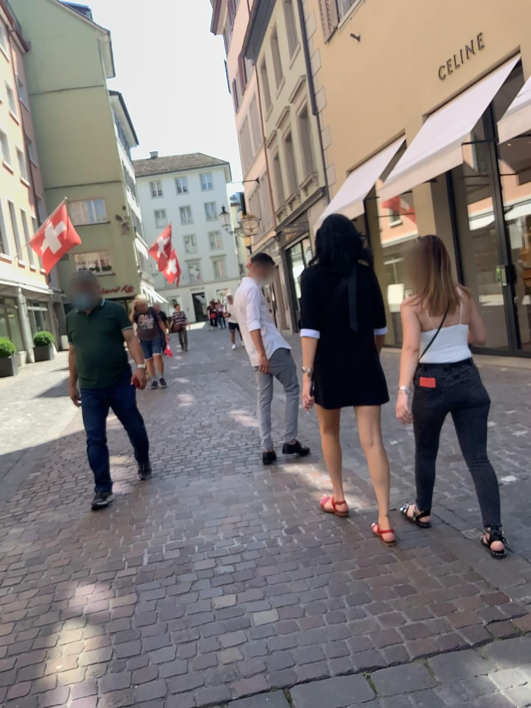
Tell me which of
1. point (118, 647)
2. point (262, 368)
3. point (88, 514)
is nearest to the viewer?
point (118, 647)

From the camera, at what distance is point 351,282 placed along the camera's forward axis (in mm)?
3055

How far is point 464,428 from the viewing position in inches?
114

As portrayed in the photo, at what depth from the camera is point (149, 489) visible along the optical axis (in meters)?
4.39

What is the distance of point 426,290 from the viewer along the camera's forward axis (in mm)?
2932

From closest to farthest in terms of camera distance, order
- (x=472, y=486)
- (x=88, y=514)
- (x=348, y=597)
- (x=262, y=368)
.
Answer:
(x=348, y=597)
(x=472, y=486)
(x=88, y=514)
(x=262, y=368)

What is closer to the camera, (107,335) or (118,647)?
(118,647)

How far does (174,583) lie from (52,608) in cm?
57

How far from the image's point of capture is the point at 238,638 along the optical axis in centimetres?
230

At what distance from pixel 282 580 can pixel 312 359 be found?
3.51 ft

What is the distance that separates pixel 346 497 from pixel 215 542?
918 millimetres

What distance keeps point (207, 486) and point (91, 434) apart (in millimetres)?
937

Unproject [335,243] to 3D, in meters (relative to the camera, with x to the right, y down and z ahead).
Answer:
(0.35, -0.55, 3.03)

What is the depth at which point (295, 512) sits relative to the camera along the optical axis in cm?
362

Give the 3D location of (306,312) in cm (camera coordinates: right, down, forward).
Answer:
(21, -20, 304)

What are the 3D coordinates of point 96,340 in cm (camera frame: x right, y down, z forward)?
(-126, -9, 439)

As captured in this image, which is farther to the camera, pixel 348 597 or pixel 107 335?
pixel 107 335

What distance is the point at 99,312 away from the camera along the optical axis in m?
4.41

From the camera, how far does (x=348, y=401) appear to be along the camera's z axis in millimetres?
3123

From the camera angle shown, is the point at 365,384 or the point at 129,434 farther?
the point at 129,434

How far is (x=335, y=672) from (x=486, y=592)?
817 millimetres

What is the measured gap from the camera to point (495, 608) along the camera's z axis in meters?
2.34

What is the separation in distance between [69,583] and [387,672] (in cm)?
172
